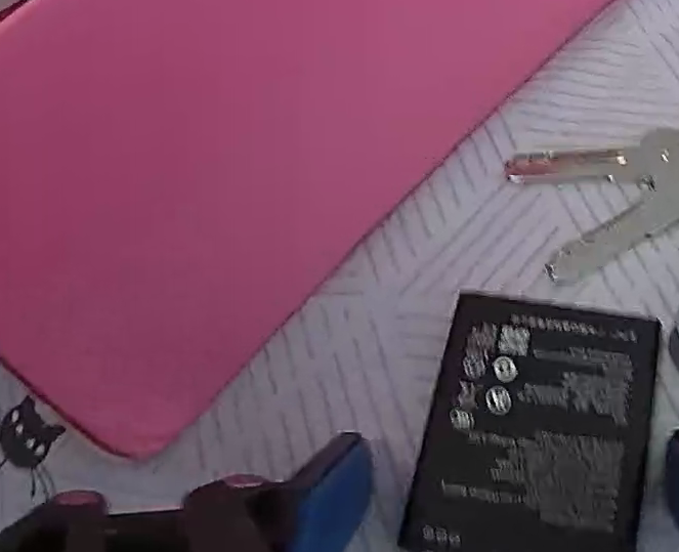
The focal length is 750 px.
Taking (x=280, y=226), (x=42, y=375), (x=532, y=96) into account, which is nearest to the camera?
(x=42, y=375)

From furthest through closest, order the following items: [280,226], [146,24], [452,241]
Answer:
[452,241]
[280,226]
[146,24]

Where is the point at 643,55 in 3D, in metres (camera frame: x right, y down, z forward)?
(0.099, -0.075, 0.232)

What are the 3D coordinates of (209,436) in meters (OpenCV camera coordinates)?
(-0.033, 0.039, 0.184)

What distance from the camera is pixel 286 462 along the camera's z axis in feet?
0.58

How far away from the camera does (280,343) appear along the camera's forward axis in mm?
196

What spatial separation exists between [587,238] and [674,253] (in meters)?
0.02

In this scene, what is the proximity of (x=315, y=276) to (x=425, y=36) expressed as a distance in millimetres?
65

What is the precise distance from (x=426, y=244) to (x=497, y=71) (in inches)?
2.16

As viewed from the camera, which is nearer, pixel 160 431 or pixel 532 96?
pixel 160 431

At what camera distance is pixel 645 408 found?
0.518 ft

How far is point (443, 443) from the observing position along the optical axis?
165mm

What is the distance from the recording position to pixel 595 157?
0.693ft

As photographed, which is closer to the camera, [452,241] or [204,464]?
[204,464]

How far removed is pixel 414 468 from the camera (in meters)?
0.17

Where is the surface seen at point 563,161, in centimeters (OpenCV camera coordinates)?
(6.4, -3.4, 21.3)

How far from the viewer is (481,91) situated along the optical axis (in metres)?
0.21

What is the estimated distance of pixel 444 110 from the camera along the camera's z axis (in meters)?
0.20

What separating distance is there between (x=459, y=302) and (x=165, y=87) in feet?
0.29

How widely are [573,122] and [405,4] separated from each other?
8.1 centimetres

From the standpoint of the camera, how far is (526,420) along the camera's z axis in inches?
6.41

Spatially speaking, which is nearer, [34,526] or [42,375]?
[34,526]

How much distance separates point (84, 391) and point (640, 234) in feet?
0.48
